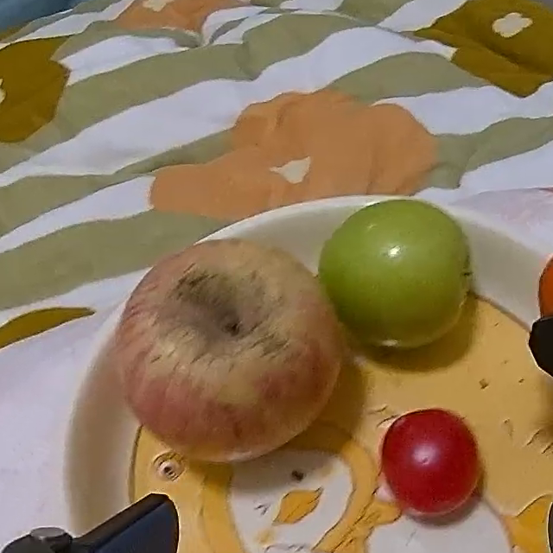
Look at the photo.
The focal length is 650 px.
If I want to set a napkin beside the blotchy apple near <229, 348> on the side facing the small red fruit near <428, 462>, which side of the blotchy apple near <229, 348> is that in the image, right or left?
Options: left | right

right

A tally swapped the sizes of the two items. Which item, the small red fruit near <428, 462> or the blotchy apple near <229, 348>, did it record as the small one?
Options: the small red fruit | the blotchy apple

the blotchy apple

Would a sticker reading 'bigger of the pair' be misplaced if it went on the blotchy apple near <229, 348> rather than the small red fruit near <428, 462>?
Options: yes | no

no

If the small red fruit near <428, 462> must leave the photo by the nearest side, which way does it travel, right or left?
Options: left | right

right

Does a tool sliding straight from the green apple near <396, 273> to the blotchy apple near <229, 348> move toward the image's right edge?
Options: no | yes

no

